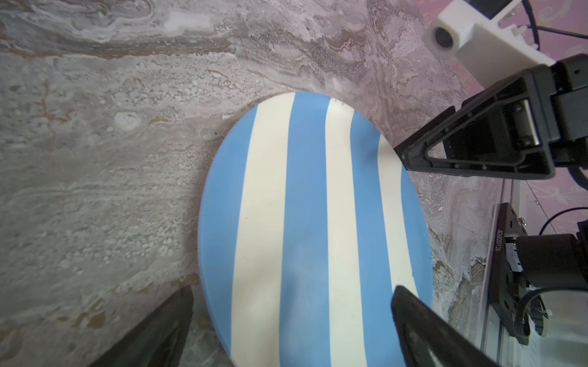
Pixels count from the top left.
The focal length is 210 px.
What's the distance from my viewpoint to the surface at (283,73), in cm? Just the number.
17.5

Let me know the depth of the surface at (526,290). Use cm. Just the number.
26.8

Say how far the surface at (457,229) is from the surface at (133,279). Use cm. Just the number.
32.0

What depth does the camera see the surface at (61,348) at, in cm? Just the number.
7.6

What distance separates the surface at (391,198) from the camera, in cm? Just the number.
18.9

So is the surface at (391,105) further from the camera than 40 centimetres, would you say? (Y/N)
N

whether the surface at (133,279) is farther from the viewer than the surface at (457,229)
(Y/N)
N

